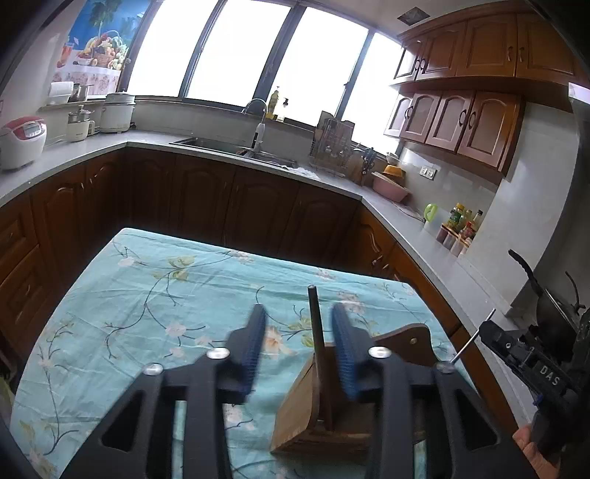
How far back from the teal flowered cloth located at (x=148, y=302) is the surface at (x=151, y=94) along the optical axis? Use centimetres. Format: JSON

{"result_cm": 95.0}

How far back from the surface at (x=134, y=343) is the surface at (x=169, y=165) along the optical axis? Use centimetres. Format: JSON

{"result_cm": 84.8}

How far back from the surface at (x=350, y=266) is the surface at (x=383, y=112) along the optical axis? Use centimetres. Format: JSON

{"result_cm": 34.0}

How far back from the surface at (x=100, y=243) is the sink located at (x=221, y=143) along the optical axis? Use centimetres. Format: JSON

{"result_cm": 47.9}

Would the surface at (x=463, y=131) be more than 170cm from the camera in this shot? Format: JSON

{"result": false}

